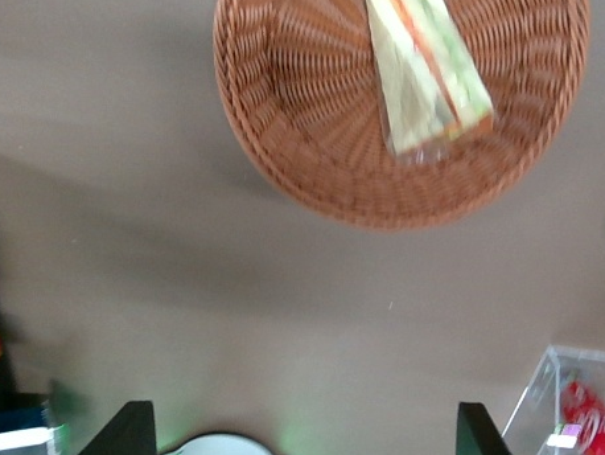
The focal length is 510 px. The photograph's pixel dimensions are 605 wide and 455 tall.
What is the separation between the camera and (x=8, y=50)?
472 mm

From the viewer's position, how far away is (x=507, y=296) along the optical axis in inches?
22.05

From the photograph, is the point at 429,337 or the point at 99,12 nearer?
the point at 99,12

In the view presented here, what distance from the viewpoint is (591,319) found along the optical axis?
0.568 metres

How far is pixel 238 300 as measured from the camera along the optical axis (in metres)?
0.584

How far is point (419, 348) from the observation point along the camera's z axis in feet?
1.975

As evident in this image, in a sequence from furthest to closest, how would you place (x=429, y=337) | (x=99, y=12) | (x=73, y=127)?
1. (x=429, y=337)
2. (x=73, y=127)
3. (x=99, y=12)

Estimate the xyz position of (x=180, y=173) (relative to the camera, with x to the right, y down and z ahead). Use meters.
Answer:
(-0.119, -0.052, 0.517)

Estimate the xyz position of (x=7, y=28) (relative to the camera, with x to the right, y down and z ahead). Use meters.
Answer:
(-0.249, -0.168, 0.464)

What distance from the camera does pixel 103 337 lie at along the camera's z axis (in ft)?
2.031

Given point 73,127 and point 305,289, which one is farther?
point 305,289

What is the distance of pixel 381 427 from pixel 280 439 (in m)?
0.137

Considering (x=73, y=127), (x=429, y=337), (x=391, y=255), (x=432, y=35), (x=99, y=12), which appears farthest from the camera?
(x=429, y=337)

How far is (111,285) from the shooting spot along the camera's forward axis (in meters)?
0.583

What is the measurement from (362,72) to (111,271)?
1.122ft

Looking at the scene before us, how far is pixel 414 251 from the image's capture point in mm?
542

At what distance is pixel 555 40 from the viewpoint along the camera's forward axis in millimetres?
402

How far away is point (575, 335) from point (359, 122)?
370mm

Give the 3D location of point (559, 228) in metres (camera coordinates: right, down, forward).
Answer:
(0.270, 0.001, 0.517)

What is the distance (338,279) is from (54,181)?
0.303 meters

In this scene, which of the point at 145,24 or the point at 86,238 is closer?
the point at 145,24

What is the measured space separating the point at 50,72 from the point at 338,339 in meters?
0.398

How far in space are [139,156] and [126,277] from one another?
0.472 ft
